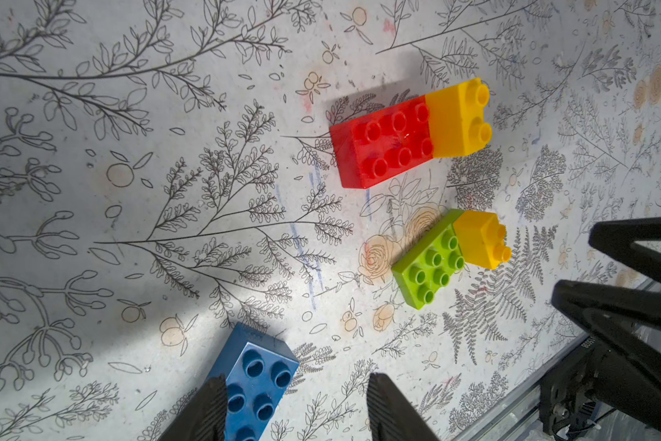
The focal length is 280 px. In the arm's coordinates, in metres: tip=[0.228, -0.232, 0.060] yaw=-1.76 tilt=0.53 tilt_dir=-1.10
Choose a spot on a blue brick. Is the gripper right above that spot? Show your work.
Blue brick: pixel (256, 390)
Where the gripper would land: (258, 332)
Gap right in the image ≈ -0.003 m
Gap up in the image ≈ -0.023 m
Image right, in the arm's axes = (cos(yaw), sin(yaw)) = (cos(-1.76), sin(-1.76)) = (-0.188, -0.982)
Image up, in the arm's axes = (-sin(yaw), cos(yaw)) = (0.982, -0.188)
Move = gap right × image right + gap up × image up = -0.003 × (-0.188, -0.982) + (-0.023) × (0.982, -0.188) = (-0.022, 0.007) m
Target = tip + move = (0.228, -0.232) + (-0.022, 0.007) = (0.206, -0.225) m
Distance to move = √((-0.022)² + 0.007²) = 0.023 m
Lined up (within 0.02 m)? 0.023 ≥ 0.02, so no
